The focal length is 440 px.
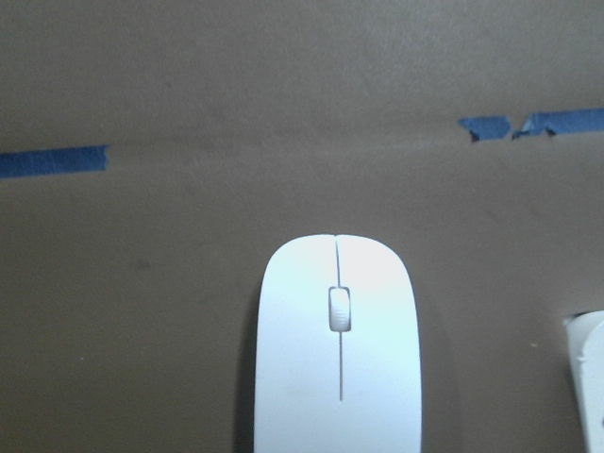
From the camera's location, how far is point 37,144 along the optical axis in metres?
0.17

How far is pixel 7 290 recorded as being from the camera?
0.17m

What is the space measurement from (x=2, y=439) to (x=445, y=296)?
17.7cm

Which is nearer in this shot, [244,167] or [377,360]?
[377,360]

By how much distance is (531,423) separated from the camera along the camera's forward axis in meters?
0.17

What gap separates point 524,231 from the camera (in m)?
0.18

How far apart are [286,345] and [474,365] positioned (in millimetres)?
80

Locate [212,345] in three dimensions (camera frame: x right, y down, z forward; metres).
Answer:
(-0.034, 0.045, 0.169)

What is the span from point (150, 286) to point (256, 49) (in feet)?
0.34

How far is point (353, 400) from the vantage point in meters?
0.14

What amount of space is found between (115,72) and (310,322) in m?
0.12

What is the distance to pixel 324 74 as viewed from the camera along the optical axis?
0.591ft

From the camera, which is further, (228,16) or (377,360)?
(228,16)

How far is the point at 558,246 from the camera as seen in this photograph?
0.18m

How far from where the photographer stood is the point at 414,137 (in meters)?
0.18

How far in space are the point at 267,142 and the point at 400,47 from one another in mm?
69

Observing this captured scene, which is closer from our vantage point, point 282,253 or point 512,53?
point 282,253

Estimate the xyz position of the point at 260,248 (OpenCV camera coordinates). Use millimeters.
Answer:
(-17, 8, 173)

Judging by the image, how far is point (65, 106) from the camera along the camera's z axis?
0.565ft

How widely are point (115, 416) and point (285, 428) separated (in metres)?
0.07

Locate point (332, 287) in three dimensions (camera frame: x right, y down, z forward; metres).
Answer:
(0.011, 0.020, 0.154)
